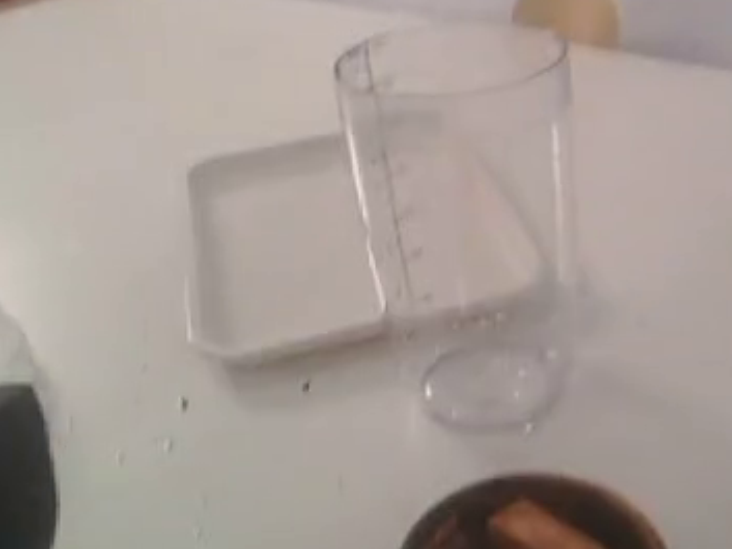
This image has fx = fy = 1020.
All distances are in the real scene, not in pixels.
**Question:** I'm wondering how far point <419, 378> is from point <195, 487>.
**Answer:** approximately 0.100 m

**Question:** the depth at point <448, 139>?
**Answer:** approximately 0.356 m

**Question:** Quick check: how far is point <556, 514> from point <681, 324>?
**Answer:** approximately 0.235 m

